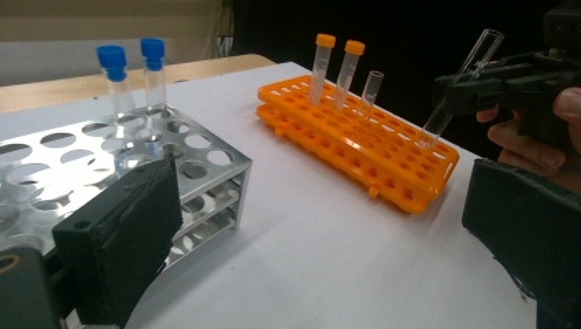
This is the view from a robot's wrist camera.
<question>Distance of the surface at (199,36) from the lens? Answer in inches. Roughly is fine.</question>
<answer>The surface at (199,36) sits about 68 inches away.</answer>
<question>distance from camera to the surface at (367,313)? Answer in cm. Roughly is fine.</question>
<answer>I'd estimate 22 centimetres.</answer>
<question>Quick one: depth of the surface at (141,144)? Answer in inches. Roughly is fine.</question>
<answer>Its depth is about 8 inches.</answer>
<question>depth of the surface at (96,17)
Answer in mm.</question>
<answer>It's 1306 millimetres away.</answer>
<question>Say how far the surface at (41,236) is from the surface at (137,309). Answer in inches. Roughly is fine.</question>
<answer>I get 3 inches.</answer>
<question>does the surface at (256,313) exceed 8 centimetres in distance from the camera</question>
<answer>yep</answer>
